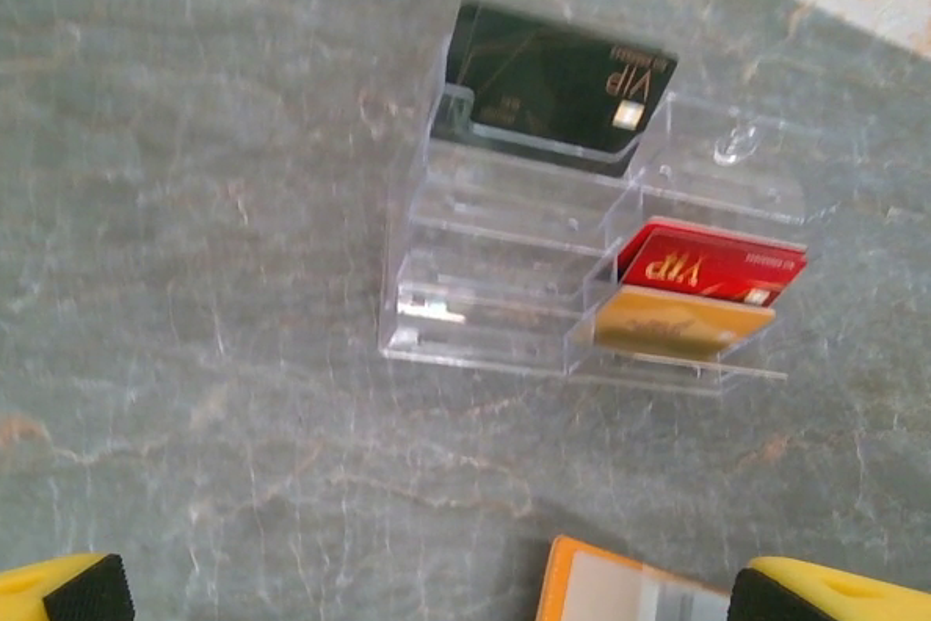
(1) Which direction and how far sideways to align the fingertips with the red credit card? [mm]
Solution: It's 117 mm to the right.
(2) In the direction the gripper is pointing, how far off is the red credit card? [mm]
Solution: Still 210 mm.
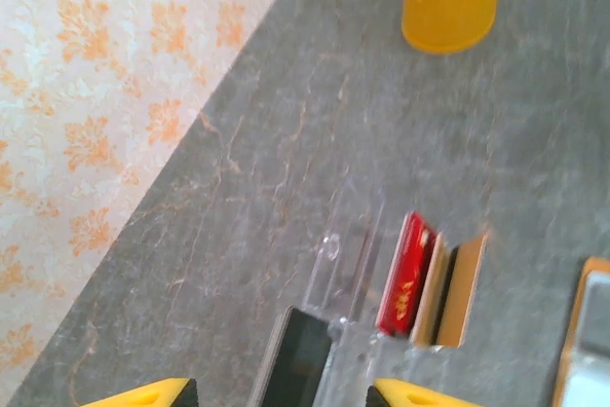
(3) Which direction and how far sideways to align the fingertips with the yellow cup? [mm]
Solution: It's 152 mm to the right.
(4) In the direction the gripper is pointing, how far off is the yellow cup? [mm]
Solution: Still 384 mm.
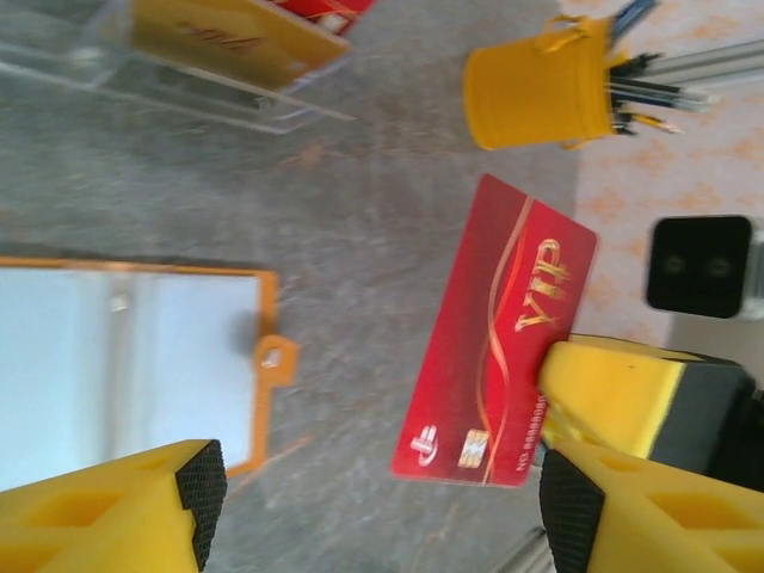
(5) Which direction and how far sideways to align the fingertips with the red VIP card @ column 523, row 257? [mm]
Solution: It's 40 mm to the right.
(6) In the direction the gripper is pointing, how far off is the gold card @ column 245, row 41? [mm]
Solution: Still 146 mm.
